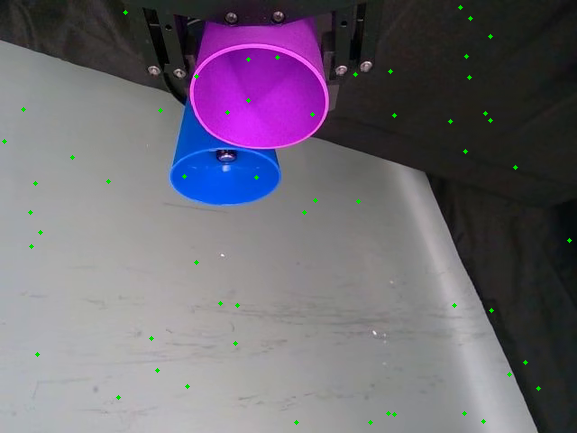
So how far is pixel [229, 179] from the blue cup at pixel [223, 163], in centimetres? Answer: 1.1 cm
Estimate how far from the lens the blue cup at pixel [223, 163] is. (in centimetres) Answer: 24.7 cm
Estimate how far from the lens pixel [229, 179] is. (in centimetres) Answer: 25.0 cm
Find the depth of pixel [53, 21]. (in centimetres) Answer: 28.7 cm
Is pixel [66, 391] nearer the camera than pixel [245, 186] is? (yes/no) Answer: no
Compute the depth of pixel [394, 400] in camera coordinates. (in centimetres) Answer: 66.6 cm
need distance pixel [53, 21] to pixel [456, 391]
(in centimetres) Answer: 89.2 cm
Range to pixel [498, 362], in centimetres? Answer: 81.3 cm
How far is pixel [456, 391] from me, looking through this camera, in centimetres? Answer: 74.9 cm
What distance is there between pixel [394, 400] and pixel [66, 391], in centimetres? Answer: 54.3 cm
